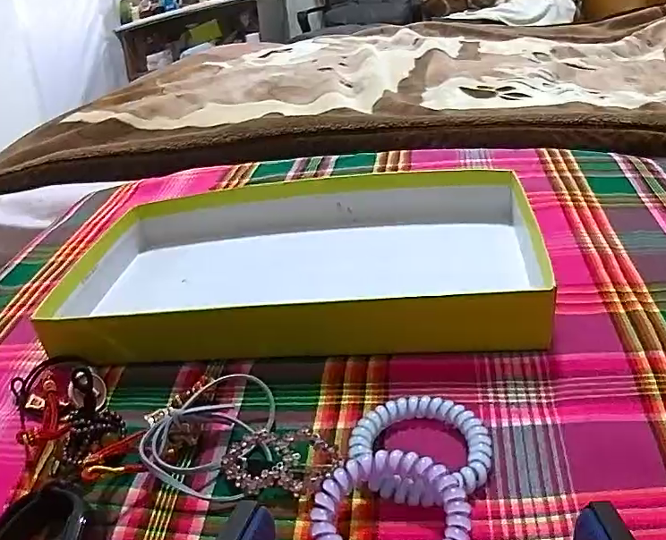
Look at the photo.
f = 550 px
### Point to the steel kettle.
No steel kettle in view.

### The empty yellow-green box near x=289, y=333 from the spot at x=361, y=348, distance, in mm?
34 mm.

